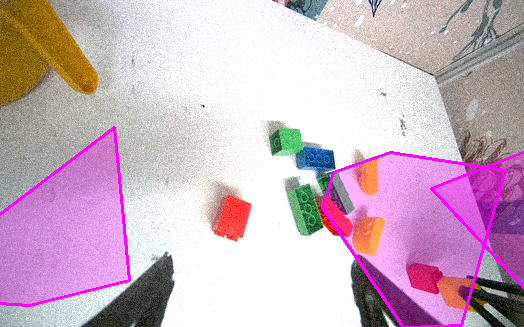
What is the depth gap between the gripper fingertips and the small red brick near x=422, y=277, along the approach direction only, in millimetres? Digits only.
141
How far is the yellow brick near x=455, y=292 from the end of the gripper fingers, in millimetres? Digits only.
386
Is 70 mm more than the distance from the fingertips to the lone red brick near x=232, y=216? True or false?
False
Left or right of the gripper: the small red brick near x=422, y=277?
right
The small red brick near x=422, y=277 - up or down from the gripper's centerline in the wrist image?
down
